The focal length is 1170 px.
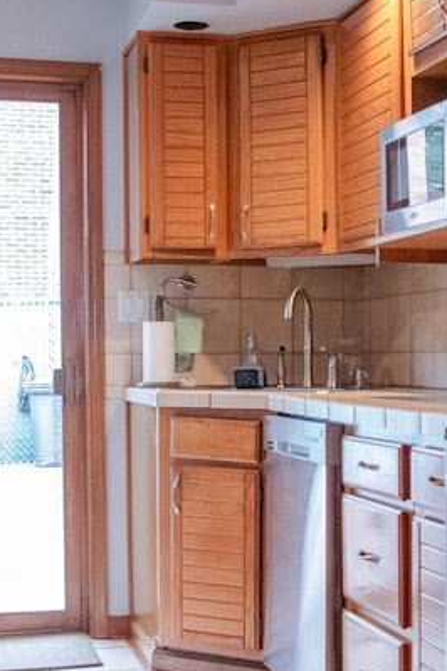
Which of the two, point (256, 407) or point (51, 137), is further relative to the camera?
point (51, 137)

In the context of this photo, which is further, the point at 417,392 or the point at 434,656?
the point at 417,392

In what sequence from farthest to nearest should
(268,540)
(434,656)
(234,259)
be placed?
(234,259) > (268,540) > (434,656)

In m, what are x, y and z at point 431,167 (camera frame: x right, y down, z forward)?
(0.54, -0.43, 3.03)

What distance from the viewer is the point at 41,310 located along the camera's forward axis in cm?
445

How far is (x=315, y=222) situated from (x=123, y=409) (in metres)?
1.07

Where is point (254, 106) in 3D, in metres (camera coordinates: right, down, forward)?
(0.11, -0.77, 4.02)

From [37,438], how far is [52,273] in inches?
24.5

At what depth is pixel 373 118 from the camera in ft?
11.6

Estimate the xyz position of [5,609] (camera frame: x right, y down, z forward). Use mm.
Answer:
(-816, 1031, 4378)

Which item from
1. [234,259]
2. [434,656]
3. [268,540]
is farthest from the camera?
[234,259]

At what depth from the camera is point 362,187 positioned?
3.65 m

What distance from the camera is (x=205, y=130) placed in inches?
161

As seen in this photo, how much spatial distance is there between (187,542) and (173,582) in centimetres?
14

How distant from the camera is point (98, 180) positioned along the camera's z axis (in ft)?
14.4

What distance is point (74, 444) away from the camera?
175 inches

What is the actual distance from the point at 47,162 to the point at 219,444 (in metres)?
1.45

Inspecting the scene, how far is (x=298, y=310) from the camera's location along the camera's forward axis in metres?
4.44

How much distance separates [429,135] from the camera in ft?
9.93

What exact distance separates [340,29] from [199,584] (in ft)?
6.06

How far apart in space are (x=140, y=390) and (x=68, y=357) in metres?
0.47

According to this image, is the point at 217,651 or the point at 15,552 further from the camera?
the point at 15,552

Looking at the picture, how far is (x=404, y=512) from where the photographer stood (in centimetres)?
261
